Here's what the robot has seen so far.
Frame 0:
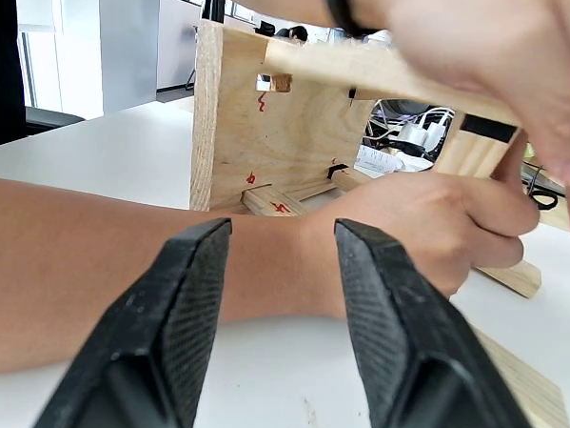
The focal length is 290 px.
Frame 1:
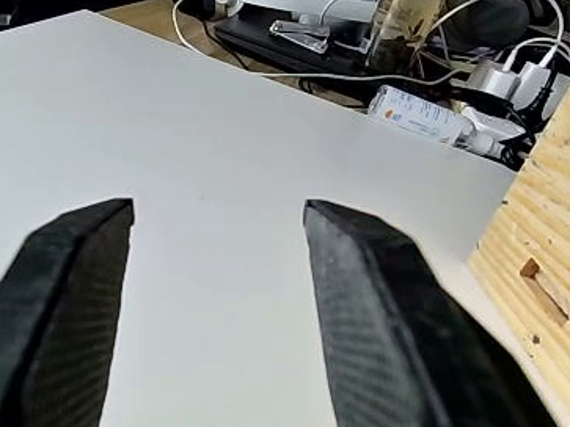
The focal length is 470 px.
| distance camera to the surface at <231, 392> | 18 cm. |
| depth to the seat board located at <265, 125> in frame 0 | 23 cm. |
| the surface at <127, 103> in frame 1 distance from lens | 37 cm. |
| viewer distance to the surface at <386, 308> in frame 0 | 6 cm. |
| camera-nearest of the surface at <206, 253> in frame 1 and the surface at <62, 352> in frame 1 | The surface at <62, 352> in frame 1. |
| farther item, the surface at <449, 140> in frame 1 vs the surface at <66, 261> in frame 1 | The surface at <449, 140> in frame 1. |
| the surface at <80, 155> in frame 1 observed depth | 29 cm. |
